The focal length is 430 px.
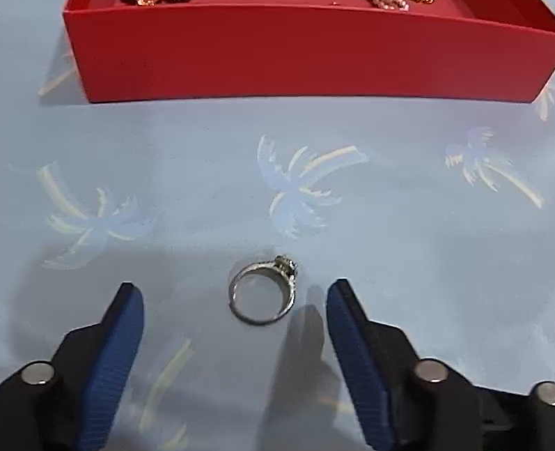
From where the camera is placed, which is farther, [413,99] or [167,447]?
[413,99]

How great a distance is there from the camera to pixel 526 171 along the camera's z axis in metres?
0.183

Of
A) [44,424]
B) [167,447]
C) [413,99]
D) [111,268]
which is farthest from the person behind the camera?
[413,99]

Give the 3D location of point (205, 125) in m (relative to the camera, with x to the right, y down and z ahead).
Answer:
(-0.030, -0.041, 0.172)

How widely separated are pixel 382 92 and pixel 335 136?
1.45 inches

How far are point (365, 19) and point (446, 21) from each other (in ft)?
0.122

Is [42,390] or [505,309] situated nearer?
[42,390]

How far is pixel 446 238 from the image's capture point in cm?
15.9

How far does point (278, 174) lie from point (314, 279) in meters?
0.044

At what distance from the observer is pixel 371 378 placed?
0.280 feet

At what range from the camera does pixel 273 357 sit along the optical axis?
5.07 inches

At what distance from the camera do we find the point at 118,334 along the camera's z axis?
94mm

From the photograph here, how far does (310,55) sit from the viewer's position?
16.4 cm

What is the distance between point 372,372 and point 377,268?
0.067 meters

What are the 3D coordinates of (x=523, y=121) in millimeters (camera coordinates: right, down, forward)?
(135, -52, 201)

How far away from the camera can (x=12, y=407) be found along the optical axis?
0.206 ft

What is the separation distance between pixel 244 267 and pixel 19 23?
0.642ft

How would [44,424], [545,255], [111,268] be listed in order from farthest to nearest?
[545,255]
[111,268]
[44,424]

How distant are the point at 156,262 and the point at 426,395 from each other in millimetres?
96

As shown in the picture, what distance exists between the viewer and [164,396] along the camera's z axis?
4.65 inches

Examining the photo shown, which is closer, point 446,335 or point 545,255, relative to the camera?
point 446,335

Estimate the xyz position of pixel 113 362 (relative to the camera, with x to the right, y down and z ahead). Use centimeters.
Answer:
(-3.6, 3.2, 8.9)

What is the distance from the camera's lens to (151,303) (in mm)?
132
